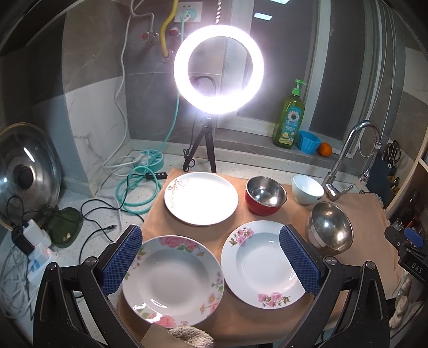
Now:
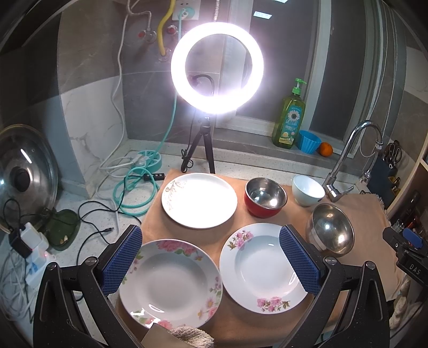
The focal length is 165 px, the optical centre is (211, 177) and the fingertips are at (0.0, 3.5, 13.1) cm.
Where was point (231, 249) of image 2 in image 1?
[232, 245]
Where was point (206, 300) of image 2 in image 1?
[208, 295]
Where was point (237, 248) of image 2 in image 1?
[238, 244]
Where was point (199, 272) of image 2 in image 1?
[201, 267]
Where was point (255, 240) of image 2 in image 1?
[255, 237]
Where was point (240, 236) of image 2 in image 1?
[241, 233]
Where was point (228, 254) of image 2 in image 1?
[229, 250]
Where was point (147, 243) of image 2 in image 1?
[150, 240]
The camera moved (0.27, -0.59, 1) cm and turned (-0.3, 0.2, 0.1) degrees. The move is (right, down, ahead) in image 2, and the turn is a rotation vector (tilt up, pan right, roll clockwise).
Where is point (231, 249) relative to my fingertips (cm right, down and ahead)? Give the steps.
Same point in image 1: (232, 245)
Lens distortion: small
Without the rotation = (232, 245) rotated by (0.3, -0.2, -0.1) degrees = (231, 244)
Disparity in y = 244 - 249 = -5 px, too small to triangulate
Depth by eye ≈ 29.8 cm
Right of the camera ≈ 3.9 cm
Down from the camera ≈ 13.9 cm
From the fingertips = (right, down, depth) - fingertips = (3.9, 13.9, 29.8) - (0.0, 3.5, 13.1) = (3.9, 10.4, 16.7) cm
Would the fingertips close on that exact spot? no
